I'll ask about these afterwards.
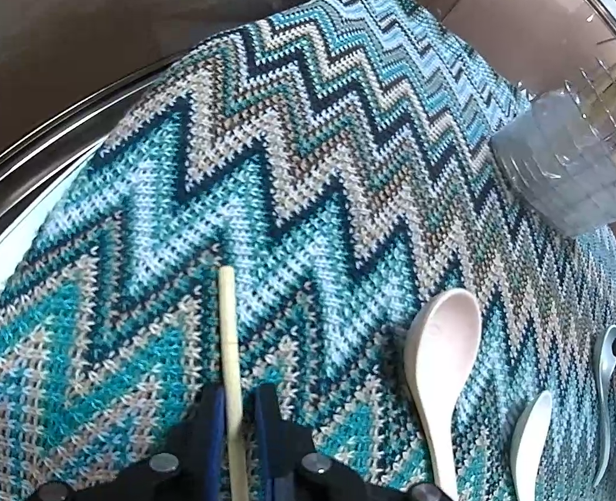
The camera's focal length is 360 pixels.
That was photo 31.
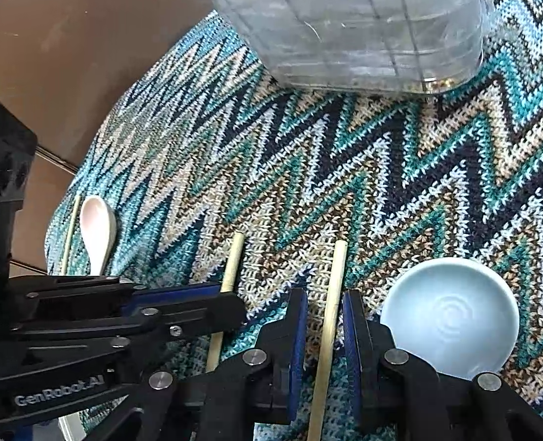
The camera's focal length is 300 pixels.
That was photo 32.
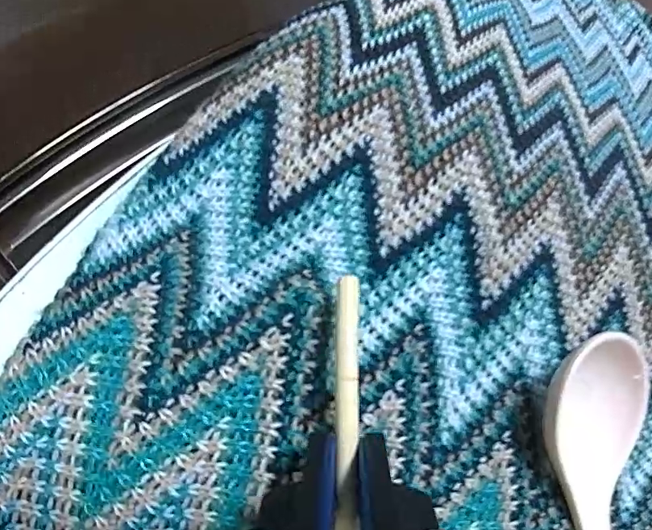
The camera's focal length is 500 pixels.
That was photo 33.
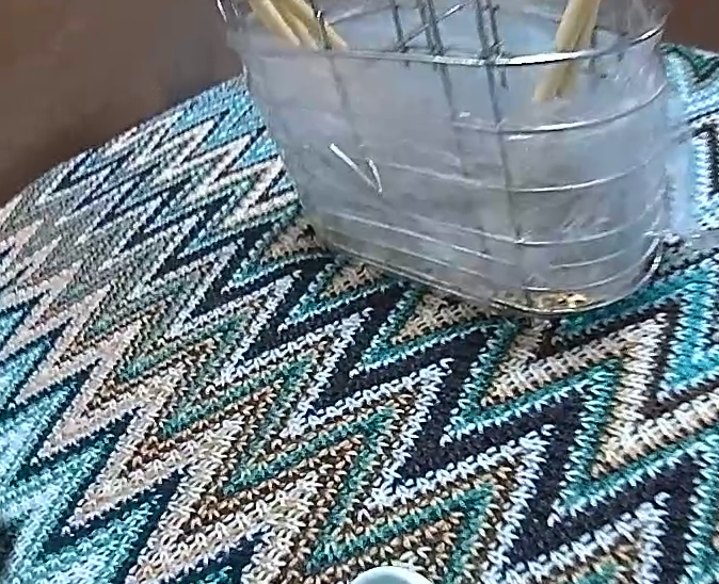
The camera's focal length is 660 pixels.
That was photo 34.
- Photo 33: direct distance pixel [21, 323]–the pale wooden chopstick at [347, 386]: 0.103 metres
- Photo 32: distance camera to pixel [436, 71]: 0.116 metres
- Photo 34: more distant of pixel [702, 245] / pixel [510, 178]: Pixel [702, 245]
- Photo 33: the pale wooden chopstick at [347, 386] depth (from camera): 0.126 metres
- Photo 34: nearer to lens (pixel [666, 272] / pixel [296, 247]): Pixel [666, 272]
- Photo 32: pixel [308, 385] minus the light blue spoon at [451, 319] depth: 0.032 metres
